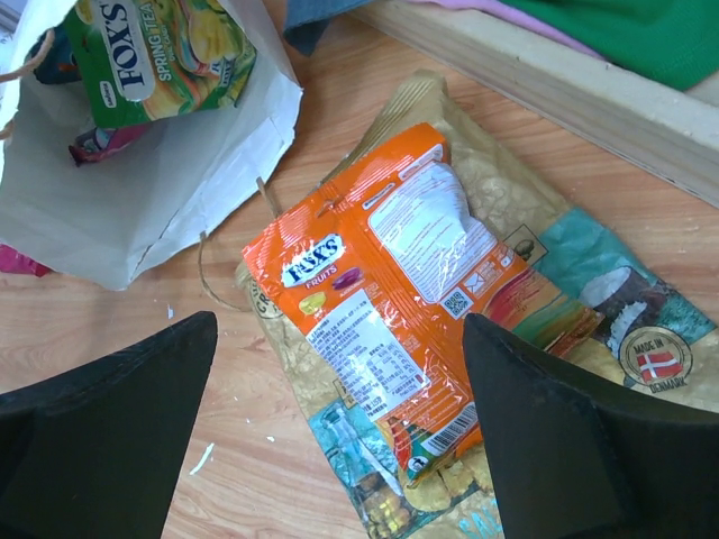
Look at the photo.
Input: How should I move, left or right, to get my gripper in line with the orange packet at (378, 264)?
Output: Right
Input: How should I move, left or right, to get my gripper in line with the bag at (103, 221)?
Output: Left
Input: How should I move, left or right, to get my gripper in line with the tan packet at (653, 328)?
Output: Right
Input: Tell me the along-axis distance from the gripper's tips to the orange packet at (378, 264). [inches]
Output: 2.7in
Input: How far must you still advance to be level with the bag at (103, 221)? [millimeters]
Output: 240mm
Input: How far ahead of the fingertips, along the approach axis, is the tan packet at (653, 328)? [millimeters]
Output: 32mm
